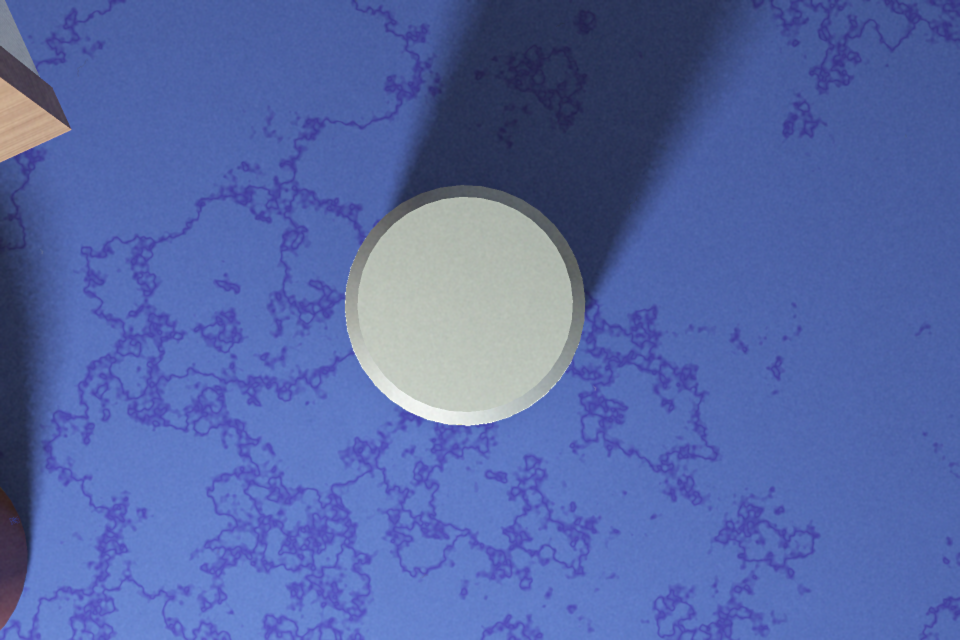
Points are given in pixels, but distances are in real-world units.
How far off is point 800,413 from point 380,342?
0.603 feet

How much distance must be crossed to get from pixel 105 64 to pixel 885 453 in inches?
12.18

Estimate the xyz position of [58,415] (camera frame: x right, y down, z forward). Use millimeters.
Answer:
(-149, 34, 805)

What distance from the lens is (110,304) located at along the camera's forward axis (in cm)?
80.6

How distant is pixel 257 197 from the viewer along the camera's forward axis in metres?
0.808

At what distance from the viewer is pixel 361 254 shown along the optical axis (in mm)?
700

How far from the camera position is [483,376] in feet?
2.286

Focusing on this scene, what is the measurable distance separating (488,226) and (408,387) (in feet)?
0.181

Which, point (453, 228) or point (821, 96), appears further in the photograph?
point (821, 96)

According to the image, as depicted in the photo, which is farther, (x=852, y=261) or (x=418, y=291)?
(x=852, y=261)

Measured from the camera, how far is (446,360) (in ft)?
2.287

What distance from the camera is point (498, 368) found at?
2.287 feet

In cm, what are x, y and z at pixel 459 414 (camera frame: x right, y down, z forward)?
(-0.6, 2.9, 69.7)

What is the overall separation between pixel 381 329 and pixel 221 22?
169 millimetres

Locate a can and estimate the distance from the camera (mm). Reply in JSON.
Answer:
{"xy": [465, 305], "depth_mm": 698}

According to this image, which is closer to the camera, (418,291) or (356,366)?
(418,291)

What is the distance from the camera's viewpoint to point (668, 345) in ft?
2.652

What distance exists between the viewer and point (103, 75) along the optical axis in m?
0.809
